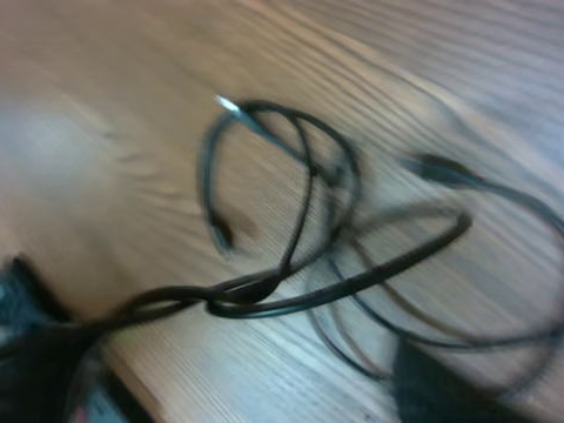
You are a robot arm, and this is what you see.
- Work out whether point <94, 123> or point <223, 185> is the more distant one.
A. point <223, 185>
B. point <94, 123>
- B. point <94, 123>
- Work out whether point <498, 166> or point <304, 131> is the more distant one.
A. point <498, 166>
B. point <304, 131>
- B. point <304, 131>
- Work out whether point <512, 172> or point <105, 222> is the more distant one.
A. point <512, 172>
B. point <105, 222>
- B. point <105, 222>
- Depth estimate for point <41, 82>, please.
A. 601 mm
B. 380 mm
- B. 380 mm
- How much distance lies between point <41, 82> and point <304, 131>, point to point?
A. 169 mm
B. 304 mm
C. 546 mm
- B. 304 mm
